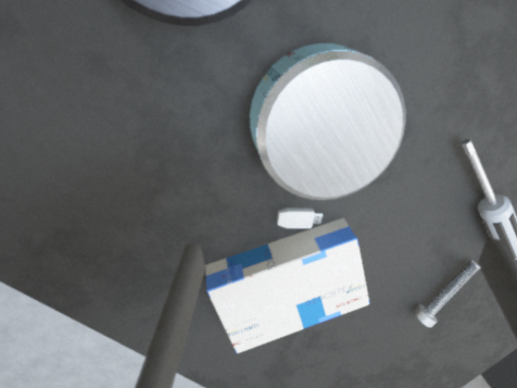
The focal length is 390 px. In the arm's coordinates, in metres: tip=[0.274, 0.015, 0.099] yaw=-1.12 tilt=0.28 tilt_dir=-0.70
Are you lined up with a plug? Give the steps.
Plug: pixel (298, 217)
Going straight down, the gripper lands at: (279, 144)
Gap right in the picture ≈ 0.015 m
Gap up in the picture ≈ -0.066 m
Picture right, in the arm's axes = (cos(yaw), sin(yaw)) = (cos(-1.12), sin(-1.12)) = (0.436, -0.900)
Picture up, in the arm's axes = (-sin(yaw), cos(yaw)) = (0.900, 0.436)
Move = gap right × picture right + gap up × picture up = 0.015 × (0.436, -0.900) + (-0.066) × (0.900, 0.436) = (-0.053, -0.042) m
Target = tip + move = (0.274, 0.015) + (-0.053, -0.042) = (0.221, -0.027) m
Length of the move = √((-0.053)² + (-0.042)²) = 0.068 m
Lined up (within 0.02 m)? 0.068 ≥ 0.02, so no
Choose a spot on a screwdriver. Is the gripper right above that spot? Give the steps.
Screwdriver: pixel (497, 211)
Going straight down, the gripper lands at: (279, 144)
Gap right in the picture ≈ 0.162 m
Gap up in the picture ≈ -0.078 m
Picture right, in the arm's axes = (cos(yaw), sin(yaw)) = (cos(-1.12), sin(-1.12)) = (0.436, -0.900)
Picture up, in the arm's axes = (-sin(yaw), cos(yaw)) = (0.900, 0.436)
Move = gap right × picture right + gap up × picture up = 0.162 × (0.436, -0.900) + (-0.078) × (0.900, 0.436) = (0.000, -0.180) m
Target = tip + move = (0.274, 0.015) + (0.000, -0.180) = (0.274, -0.165) m
Length of the move = √(0.000² + (-0.180)²) = 0.180 m
Lined up (within 0.02 m)? 0.180 ≥ 0.02, so no
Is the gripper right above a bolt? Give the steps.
Bolt: pixel (444, 295)
Going straight down, the gripper lands at: (279, 144)
Gap right in the picture ≈ 0.138 m
Gap up in the picture ≈ -0.161 m
Picture right, in the arm's axes = (cos(yaw), sin(yaw)) = (cos(-1.12), sin(-1.12)) = (0.436, -0.900)
Picture up, in the arm's axes = (-sin(yaw), cos(yaw)) = (0.900, 0.436)
Move = gap right × picture right + gap up × picture up = 0.138 × (0.436, -0.900) + (-0.161) × (0.900, 0.436) = (-0.085, -0.194) m
Target = tip + move = (0.274, 0.015) + (-0.085, -0.194) = (0.189, -0.179) m
Length of the move = √((-0.085)² + (-0.194)²) = 0.212 m
Lined up (within 0.02 m)? 0.212 ≥ 0.02, so no
